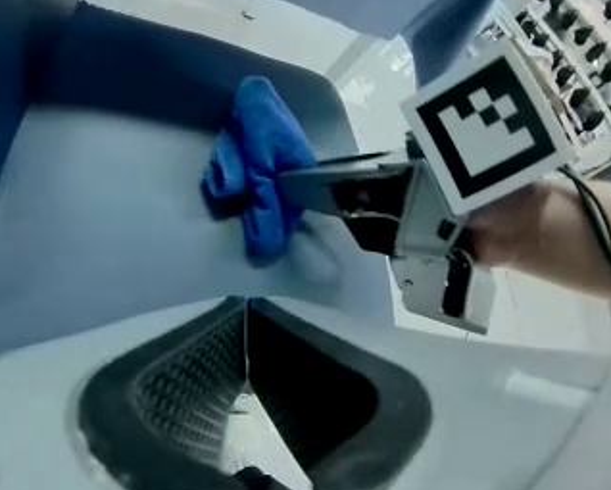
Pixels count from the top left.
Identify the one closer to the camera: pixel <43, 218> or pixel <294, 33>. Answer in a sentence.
In the comparison between pixel <43, 218> and pixel <294, 33>, the closer to the camera is pixel <43, 218>.
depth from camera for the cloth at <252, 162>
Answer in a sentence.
Looking through the camera, the cloth at <252, 162> is about 23.1 cm away.
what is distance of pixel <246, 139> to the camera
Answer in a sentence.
The scene depth at pixel <246, 139> is 22.8 cm.
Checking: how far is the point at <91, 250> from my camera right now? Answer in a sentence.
The distance between the lens and the point at <91, 250> is 18.1 cm.
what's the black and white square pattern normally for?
camera-based pose tracking
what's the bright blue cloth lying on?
a smooth grey-blue surface
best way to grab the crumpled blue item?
pinch a raised fold
